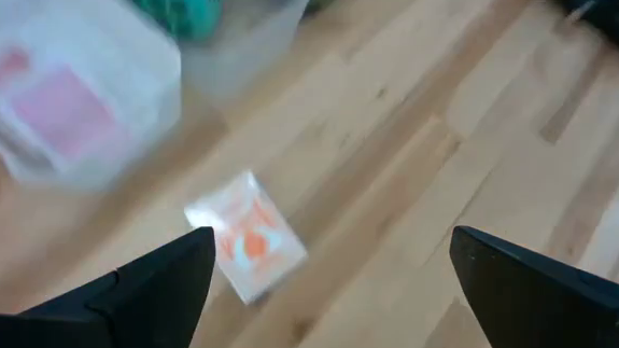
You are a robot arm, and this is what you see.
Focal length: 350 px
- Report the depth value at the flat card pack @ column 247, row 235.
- 289 mm
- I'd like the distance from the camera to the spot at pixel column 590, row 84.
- 457 mm
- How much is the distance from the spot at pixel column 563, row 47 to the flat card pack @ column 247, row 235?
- 484 mm
